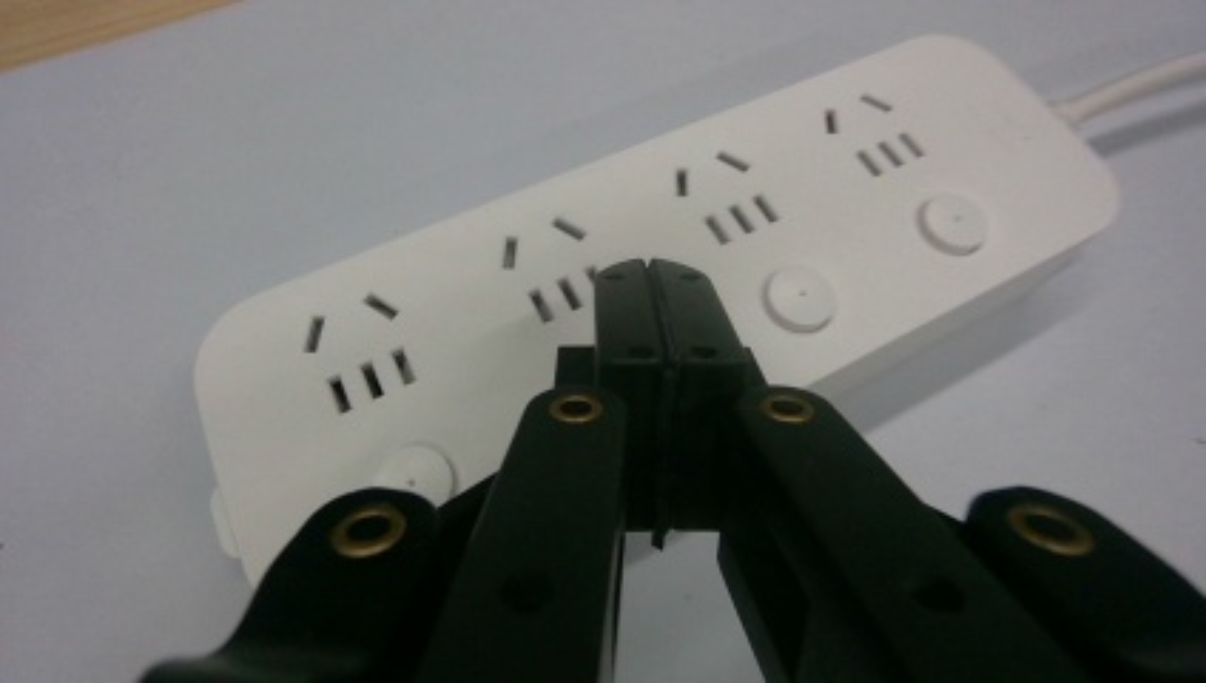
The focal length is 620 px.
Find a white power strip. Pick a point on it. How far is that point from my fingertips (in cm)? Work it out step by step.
Where the fingertips would meet: at (630, 315), depth ≈ 10.8 cm
White power strip: at (877, 197), depth ≈ 13.9 cm
Ahead = object depth − fingertip depth = 13.9 − 10.8 = 3.1 cm
Right of the fingertips ≈ 5.7 cm
Down from the fingertips ≈ -2.8 cm
Distance = √(ahead² + right² + down²) = √(3.1² + 5.7² + (-2.8)²) = 7.1 cm
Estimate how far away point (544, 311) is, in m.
0.124
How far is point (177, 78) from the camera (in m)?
0.188
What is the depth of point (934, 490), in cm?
14.6
